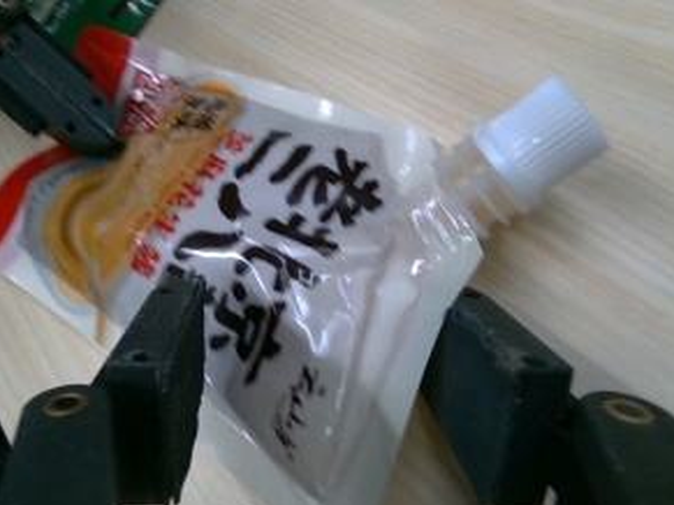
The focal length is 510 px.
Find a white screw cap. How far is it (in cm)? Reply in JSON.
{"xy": [540, 137], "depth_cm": 8.9}
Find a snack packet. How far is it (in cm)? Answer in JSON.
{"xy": [286, 195], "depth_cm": 11.7}
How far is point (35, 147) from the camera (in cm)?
19.0
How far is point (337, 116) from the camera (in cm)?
13.1
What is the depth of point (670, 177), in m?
0.11
